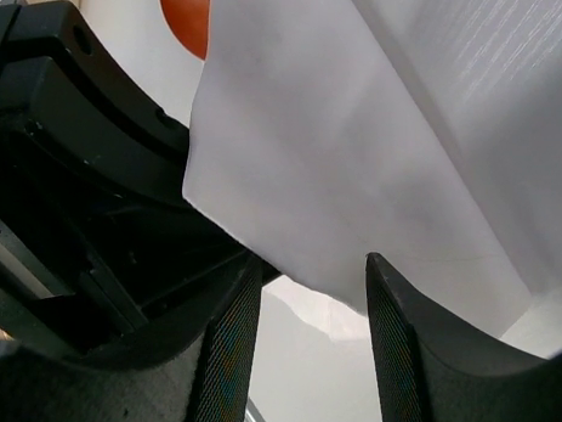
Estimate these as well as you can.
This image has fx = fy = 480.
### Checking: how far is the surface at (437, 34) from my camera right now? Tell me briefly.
14 cm.

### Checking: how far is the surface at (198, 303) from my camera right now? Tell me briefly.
10 cm.

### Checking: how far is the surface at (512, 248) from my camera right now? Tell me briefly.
14 cm.

